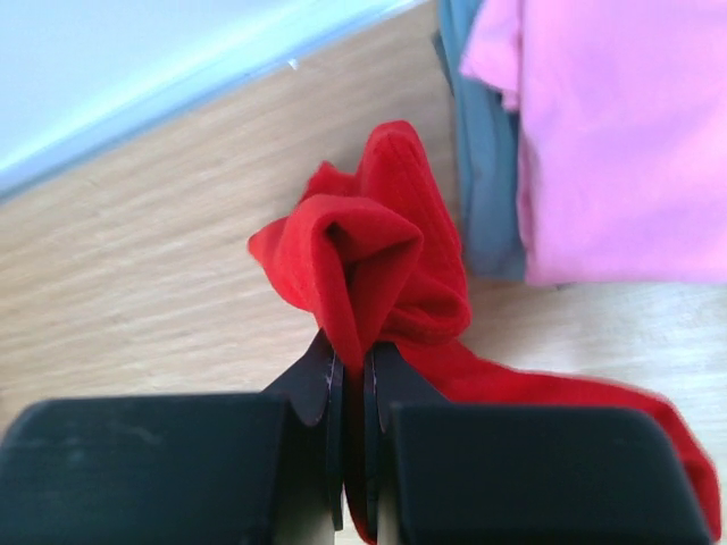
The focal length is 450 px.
Operator: Which is the more faraway one, point column 214, row 164 or point column 587, row 193?
Robot: point column 214, row 164
Operator: How do point column 136, row 208 and the pink cloth t-shirt at pixel column 613, row 136 compare, which is closer to the camera?
Robot: the pink cloth t-shirt at pixel column 613, row 136
Operator: What's the z-distance of point column 451, row 497 from the camera?
Robot: about 33 mm
Operator: Which has the larger distance to the camera, point column 637, row 271 or point column 115, row 190?
Robot: point column 115, row 190
Operator: Compute the depth of point column 667, row 68 in camera coordinates.
Robot: about 209 mm
